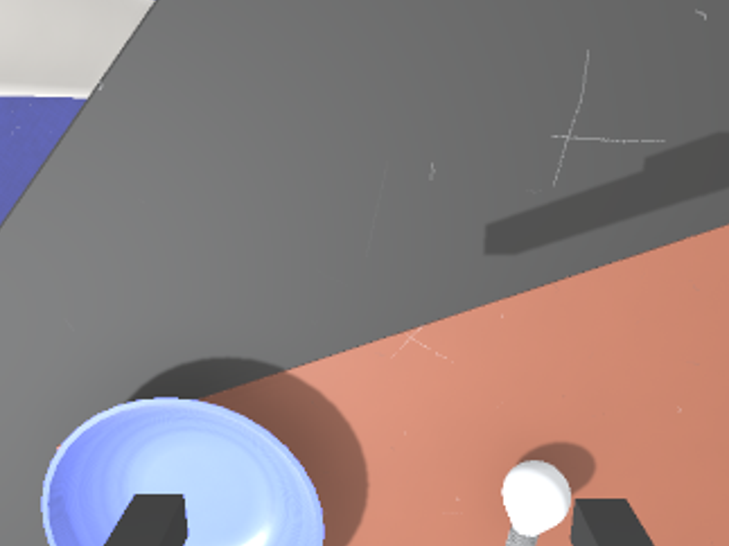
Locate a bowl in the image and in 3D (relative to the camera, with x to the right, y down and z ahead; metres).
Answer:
(226, 506), at (-0.072, 0.122, 0.316)

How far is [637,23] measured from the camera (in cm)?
25.6

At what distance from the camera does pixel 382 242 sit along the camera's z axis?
0.928ft

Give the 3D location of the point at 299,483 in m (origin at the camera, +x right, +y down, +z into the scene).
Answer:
(-0.032, 0.102, 0.294)

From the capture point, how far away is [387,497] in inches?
12.44

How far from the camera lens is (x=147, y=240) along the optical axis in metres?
0.29

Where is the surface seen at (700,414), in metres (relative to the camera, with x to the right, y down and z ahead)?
(0.163, 0.069, 0.298)

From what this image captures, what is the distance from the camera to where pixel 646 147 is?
0.881ft

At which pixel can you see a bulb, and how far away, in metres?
(533, 504), 0.280 metres

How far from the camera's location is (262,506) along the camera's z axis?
315mm

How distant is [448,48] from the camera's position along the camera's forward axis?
26.1cm

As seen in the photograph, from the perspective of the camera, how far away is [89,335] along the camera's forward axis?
0.30 meters
